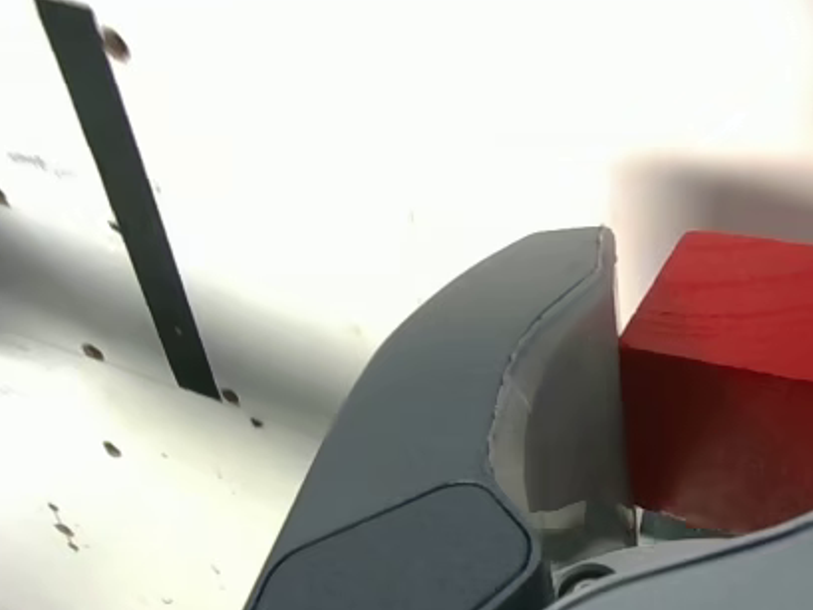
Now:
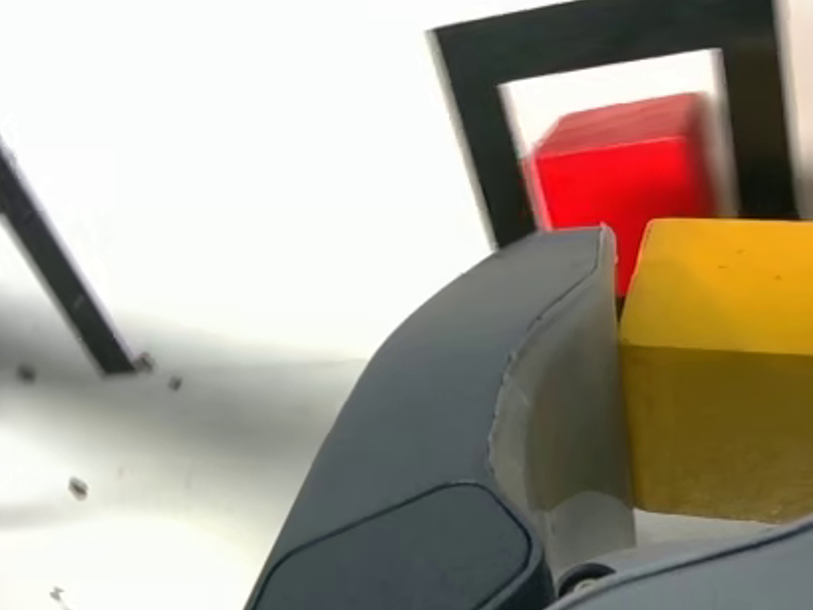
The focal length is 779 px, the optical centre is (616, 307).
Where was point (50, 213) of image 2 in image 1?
[178, 250]
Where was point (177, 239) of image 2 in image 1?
[313, 326]
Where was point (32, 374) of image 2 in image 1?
[103, 356]
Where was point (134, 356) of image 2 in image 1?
[220, 387]
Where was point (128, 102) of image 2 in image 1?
[311, 204]
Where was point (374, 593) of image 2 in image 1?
on the gripper
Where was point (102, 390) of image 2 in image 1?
[172, 395]
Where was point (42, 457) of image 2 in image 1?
[83, 415]
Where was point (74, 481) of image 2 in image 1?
[109, 443]
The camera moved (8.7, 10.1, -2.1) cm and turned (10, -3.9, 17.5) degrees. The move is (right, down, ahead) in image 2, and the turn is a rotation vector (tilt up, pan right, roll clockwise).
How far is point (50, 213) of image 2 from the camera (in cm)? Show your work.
Match in image 1: (178, 250)
Lens distortion: small
Without the rotation = (178, 250) rotated by (-10, 3.9, -17.5) degrees = (262, 508)
Disparity in y = 508 - 213 = 295 px
Pixels from centre = 508 - 307 = 201 px
Depth = (focal length · move down - pixels from centre · move ahead) / disparity = (779 · 10.1 - 201 · (-2.1)) / 295 = (7867.9 - (-422.1)) / 295 = 8290 / 295 = 28.1 cm
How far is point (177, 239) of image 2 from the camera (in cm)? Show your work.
Match in image 1: (313, 326)
Lens distortion: small
Without the rotation = (313, 326) rotated by (-10, 3.9, -17.5) degrees = (404, 544)
Disparity in y = 544 - 239 = 305 px
Pixels from centre = 544 - 307 = 237 px
Depth = (focal length · move down - pixels from centre · move ahead) / disparity = (779 · 10.1 - 237 · (-2.1)) / 305 = (7867.9 - (-497.7)) / 305 = 8365.6 / 305 = 27.4 cm
